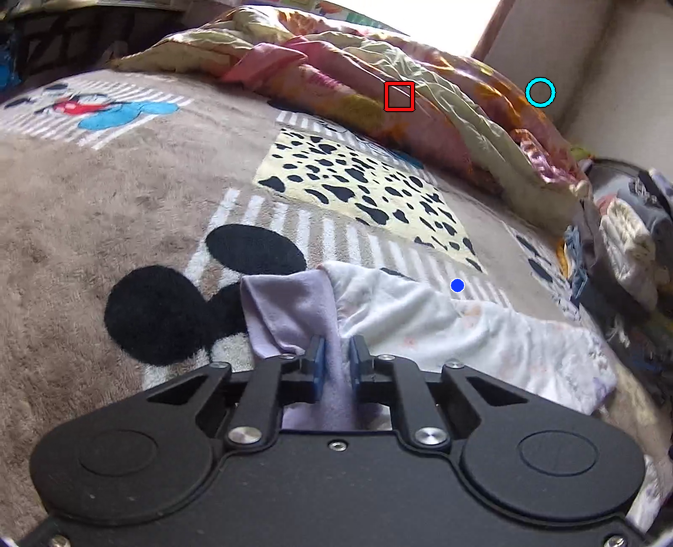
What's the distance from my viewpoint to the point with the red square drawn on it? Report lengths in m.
0.634 m.

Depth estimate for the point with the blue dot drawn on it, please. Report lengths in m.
0.307 m.

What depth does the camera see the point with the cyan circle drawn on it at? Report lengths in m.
1.390 m.

